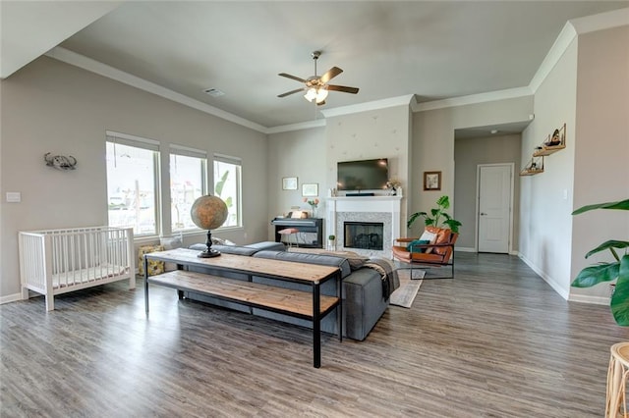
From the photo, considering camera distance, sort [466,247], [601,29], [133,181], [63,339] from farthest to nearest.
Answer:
[466,247] > [133,181] > [601,29] > [63,339]

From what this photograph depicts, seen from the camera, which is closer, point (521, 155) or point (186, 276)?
point (186, 276)

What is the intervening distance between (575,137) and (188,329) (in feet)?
15.7

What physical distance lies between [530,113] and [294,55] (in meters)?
4.41

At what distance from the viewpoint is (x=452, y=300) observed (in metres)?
3.37

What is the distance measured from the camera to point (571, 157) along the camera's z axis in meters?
3.32

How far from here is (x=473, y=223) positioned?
657cm

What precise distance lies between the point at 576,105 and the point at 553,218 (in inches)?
59.8

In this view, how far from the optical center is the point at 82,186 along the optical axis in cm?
389

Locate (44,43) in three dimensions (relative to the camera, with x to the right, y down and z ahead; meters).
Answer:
(-2.49, -1.53, 2.53)

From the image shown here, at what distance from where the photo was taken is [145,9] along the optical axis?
2.86m

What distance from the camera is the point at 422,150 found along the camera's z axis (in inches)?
232

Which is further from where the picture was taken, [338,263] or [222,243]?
[222,243]

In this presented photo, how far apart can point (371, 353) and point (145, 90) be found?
204 inches

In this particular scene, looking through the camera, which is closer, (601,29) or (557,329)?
(557,329)

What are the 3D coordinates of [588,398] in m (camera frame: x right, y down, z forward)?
(1.70, 1.18, 1.70)

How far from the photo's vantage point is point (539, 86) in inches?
183

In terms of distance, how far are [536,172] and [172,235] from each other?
6442 millimetres

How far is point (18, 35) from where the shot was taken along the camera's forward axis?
2.41 meters

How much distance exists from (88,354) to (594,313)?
4.86m

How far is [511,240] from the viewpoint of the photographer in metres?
6.18

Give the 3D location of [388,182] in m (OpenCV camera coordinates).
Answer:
(1.51, -0.53, 5.57)

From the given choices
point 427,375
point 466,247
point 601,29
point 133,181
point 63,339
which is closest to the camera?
point 427,375
